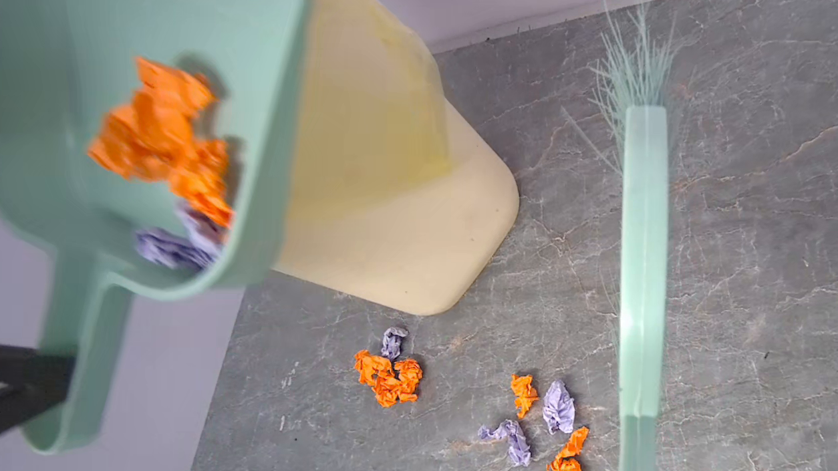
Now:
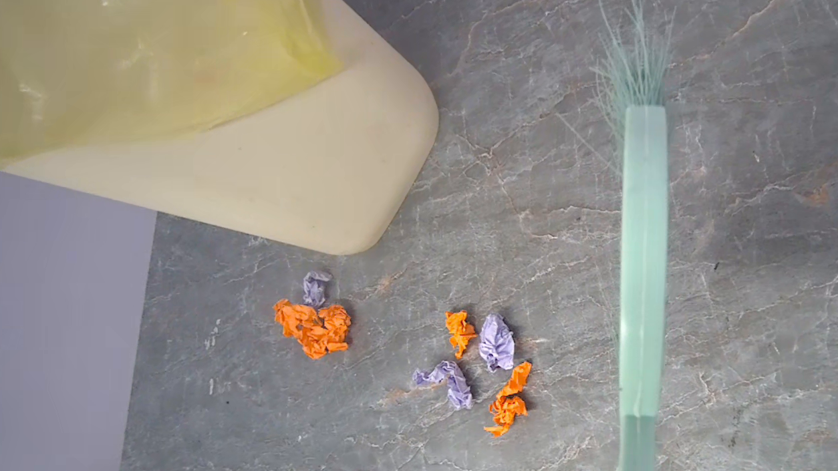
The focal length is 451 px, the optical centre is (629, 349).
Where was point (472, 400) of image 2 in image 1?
[530, 458]
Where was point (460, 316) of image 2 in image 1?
[526, 380]
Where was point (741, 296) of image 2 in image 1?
[789, 384]
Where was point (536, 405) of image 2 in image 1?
[591, 469]
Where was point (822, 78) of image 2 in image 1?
out of view
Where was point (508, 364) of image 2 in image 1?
[568, 428]
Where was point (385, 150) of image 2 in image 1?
[474, 231]
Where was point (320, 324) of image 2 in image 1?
[394, 375]
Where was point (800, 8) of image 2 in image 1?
out of view
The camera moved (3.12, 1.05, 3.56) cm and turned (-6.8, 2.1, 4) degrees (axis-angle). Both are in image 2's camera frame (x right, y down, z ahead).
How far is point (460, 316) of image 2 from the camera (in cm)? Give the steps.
Match in image 1: (526, 380)
Lens distortion: small
Corrected for the turn = (526, 380) rotated by (6.8, -2.1, -4) degrees = (509, 334)
Parallax in x = 509 - 460 = 49 px
Pixels from centre = 509 - 629 = -120 px
Depth = (focal length · move right - pixels from centre · move ahead) / parallax = (451 · 3.12 - (-120) · 3.56) / 49 = (1407.12 - (-427.2)) / 49 = 1834.32 / 49 = 37.4 cm
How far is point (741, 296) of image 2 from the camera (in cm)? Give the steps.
Match in image 1: (789, 384)
Lens distortion: small
Corrected for the turn = (789, 384) rotated by (6.8, -2.1, -4) degrees = (771, 320)
Parallax in x = 771 - 741 = 30 px
Pixels from centre = 771 - 629 = 142 px
Depth = (focal length · move right - pixels from centre · move ahead) / parallax = (451 · 3.12 - 142 · 3.56) / 30 = (1407.12 - 505.52) / 30 = 901.6 / 30 = 30.1 cm
